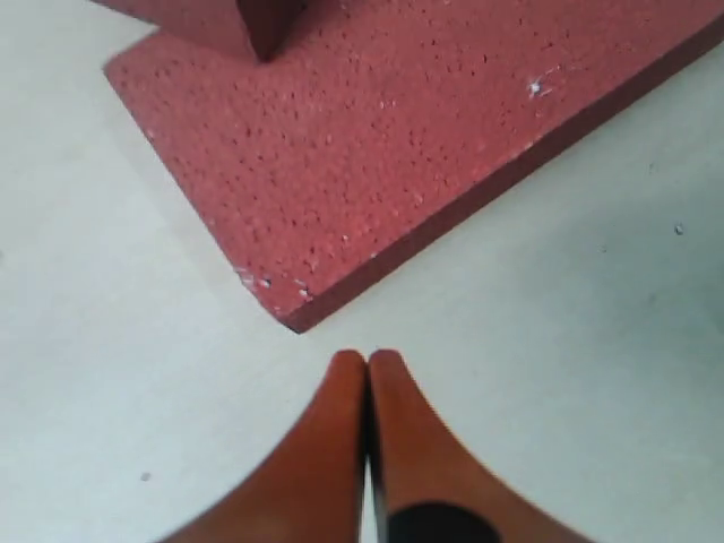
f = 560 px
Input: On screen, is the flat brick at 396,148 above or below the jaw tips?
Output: above
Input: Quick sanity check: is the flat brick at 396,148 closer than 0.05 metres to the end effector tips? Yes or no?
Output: no
